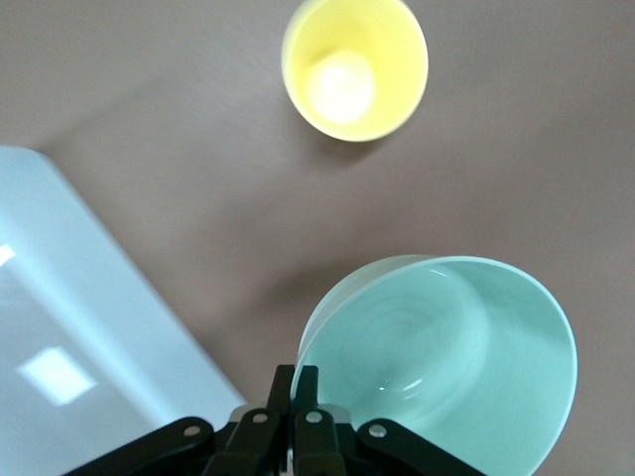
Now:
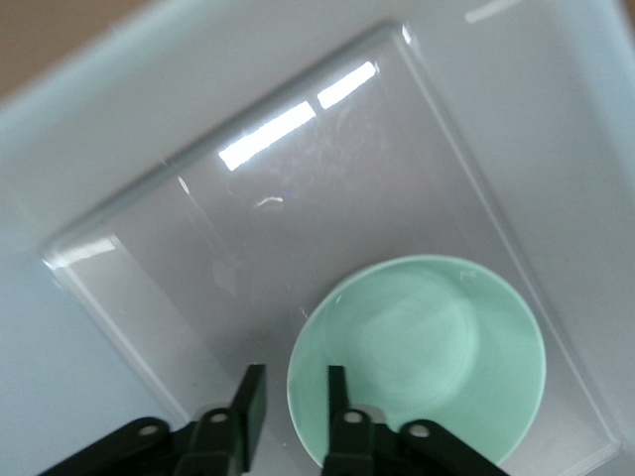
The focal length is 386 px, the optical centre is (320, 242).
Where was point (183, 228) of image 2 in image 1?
out of view
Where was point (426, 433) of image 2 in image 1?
on the gripper
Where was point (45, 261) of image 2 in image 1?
out of view
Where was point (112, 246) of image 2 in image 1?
out of view
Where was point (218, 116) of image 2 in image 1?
out of view
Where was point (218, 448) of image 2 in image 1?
on the gripper
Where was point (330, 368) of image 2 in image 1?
on the gripper
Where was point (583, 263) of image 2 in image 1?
[207, 309]
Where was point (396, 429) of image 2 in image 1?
on the gripper
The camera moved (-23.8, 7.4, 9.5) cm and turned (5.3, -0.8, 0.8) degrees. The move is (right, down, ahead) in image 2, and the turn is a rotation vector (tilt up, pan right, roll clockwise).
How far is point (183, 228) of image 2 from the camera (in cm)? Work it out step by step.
Match in image 1: out of view, so can't triangulate
Estimated depth ≈ 19.6 cm
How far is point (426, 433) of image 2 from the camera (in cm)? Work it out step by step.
Match in image 1: it moves with the camera, so can't triangulate
Estimated depth ≈ 10.7 cm
